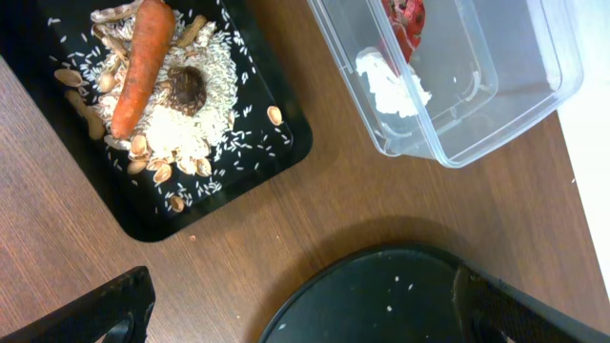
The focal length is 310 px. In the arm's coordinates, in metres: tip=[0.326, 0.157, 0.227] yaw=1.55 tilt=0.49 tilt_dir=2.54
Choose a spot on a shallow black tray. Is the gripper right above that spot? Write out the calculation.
Shallow black tray: pixel (134, 201)
Spot straight below the gripper: (242, 193)
Offset right in the image ≈ -0.099 m
Offset up in the image ≈ -0.007 m
Image right, in the arm's axes = (cos(yaw), sin(yaw)) = (cos(1.55), sin(1.55)) = (0.021, 1.000)
Image up, in the arm's axes = (-sin(yaw), cos(yaw)) = (-1.000, 0.021)
Move = offset right × image right + offset up × image up = -0.099 × (0.021, 1.000) + (-0.007) × (-1.000, 0.021) = (0.005, -0.099) m
Goal = tip + move = (0.326, 0.157) + (0.005, -0.099) = (0.331, 0.058) m
Length of the move = √(0.005² + (-0.099)²) = 0.099 m
Lined up (within 0.02 m)? 0.099 ≥ 0.02, so no
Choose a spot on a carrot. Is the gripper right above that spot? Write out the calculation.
Carrot: pixel (155, 20)
Spot straight below the gripper: (242, 193)
Offset right in the image ≈ -0.074 m
Offset up in the image ≈ 0.150 m
Image right, in the arm's axes = (cos(yaw), sin(yaw)) = (cos(1.55), sin(1.55)) = (0.021, 1.000)
Image up, in the arm's axes = (-sin(yaw), cos(yaw)) = (-1.000, 0.021)
Move = offset right × image right + offset up × image up = -0.074 × (0.021, 1.000) + 0.150 × (-1.000, 0.021) = (-0.152, -0.071) m
Goal = tip + move = (0.326, 0.157) + (-0.152, -0.071) = (0.174, 0.086) m
Length of the move = √((-0.152)² + (-0.071)²) = 0.168 m
Lined up (within 0.02 m)? 0.168 ≥ 0.02, so no
